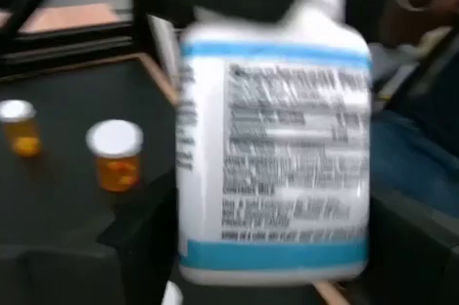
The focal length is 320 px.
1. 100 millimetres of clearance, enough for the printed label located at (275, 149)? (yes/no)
Yes.
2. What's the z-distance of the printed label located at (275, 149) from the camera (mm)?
76
